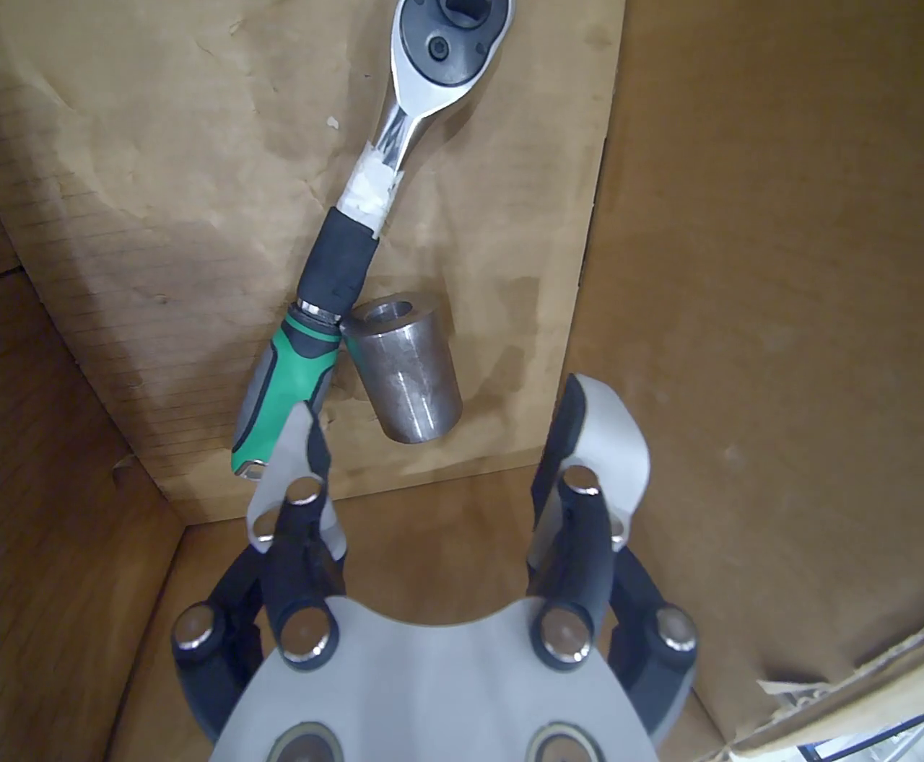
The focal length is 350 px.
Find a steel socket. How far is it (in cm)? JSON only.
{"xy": [404, 368], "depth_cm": 12.9}
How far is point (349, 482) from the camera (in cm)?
19.8
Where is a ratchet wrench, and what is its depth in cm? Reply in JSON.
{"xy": [346, 252], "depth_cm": 11.9}
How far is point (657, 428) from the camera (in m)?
0.127
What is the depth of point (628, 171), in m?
0.125
